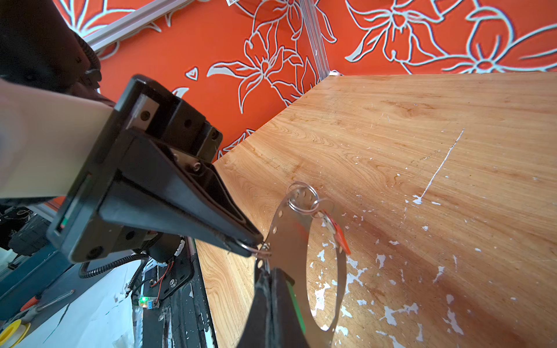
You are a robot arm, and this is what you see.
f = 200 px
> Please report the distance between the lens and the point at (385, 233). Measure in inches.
11.0 in.
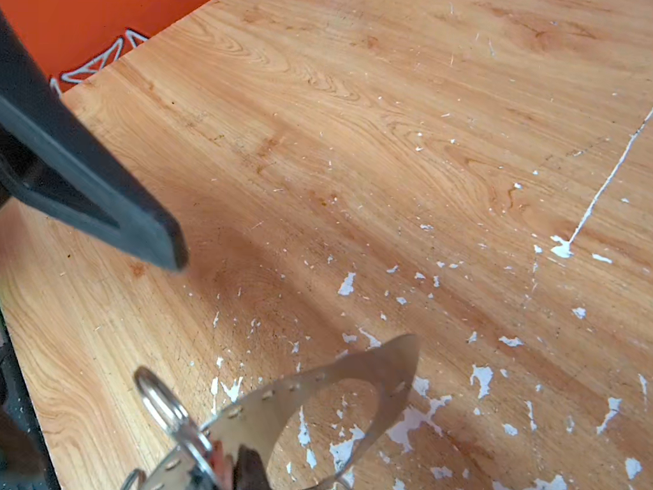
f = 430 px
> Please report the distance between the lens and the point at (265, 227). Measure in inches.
14.2 in.
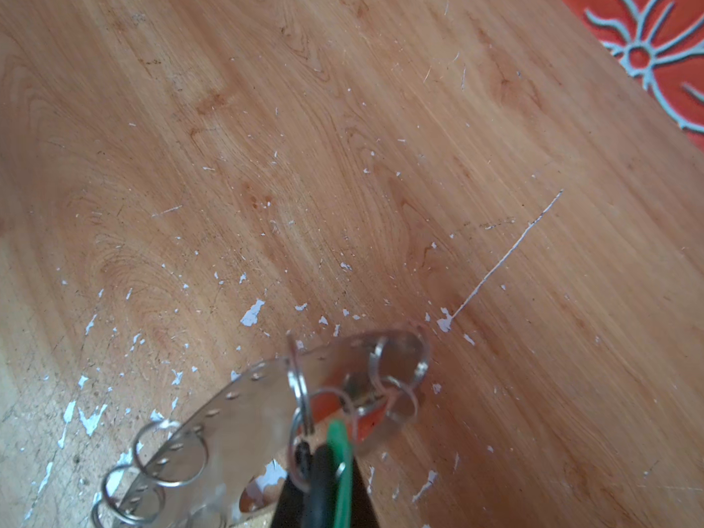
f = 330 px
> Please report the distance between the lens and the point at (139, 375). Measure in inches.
7.7 in.
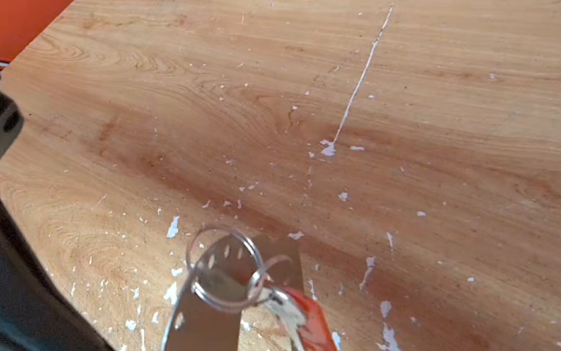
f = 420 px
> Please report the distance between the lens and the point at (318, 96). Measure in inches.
15.7 in.
